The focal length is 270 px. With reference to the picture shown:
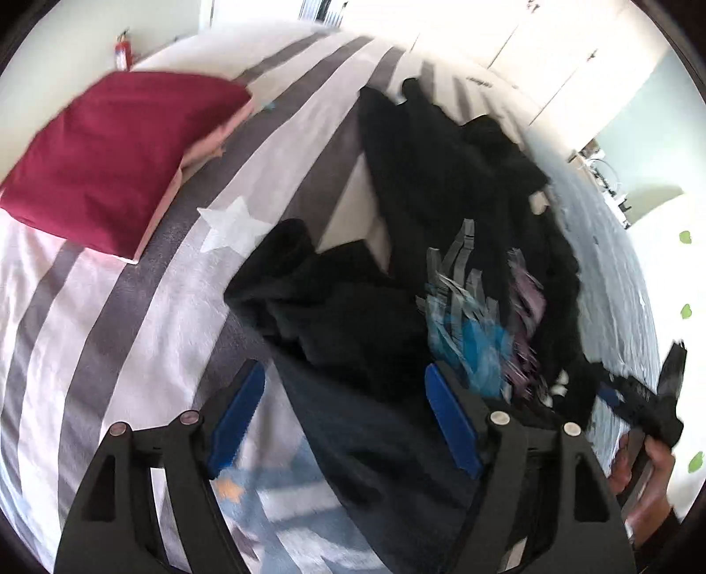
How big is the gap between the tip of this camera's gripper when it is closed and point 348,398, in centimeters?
2.5

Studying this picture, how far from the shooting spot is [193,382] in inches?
5.53

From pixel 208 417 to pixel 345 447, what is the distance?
9.6 cm

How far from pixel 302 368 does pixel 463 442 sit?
96mm

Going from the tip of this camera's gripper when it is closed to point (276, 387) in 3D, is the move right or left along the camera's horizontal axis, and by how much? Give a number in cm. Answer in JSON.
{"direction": "left", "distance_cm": 4.0}

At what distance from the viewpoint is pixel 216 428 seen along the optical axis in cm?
6.5

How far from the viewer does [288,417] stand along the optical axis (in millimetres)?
147

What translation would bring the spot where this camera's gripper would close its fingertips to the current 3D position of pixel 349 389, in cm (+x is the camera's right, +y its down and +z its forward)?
(0.4, 1.9, 0.5)

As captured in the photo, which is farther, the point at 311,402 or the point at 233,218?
the point at 233,218

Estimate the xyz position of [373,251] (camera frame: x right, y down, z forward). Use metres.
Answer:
(0.025, -0.030, 0.221)

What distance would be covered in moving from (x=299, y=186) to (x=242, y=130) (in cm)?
10.6

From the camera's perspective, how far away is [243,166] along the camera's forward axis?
0.727 ft

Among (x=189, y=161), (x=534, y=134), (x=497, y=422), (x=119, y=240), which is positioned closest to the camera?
(x=497, y=422)

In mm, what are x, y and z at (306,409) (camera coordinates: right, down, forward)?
(-21, 71, 145)

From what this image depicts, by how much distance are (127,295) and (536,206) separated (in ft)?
1.810

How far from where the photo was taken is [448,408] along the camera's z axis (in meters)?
0.084

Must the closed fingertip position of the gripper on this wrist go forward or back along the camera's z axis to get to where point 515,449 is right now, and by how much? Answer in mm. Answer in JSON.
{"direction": "back", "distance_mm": 78}

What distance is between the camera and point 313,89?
12.26 inches

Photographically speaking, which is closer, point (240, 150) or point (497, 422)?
point (497, 422)

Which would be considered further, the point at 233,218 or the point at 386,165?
the point at 386,165

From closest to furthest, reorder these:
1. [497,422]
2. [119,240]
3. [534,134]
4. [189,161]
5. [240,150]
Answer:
1. [497,422]
2. [119,240]
3. [189,161]
4. [240,150]
5. [534,134]

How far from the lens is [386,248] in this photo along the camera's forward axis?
227 millimetres

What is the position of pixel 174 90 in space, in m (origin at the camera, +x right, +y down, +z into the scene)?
(-0.173, -0.203, 0.178)

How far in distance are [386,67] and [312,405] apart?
0.605m

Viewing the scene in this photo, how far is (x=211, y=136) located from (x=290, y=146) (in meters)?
0.084

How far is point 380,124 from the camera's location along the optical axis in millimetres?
281

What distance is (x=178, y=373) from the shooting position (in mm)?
139
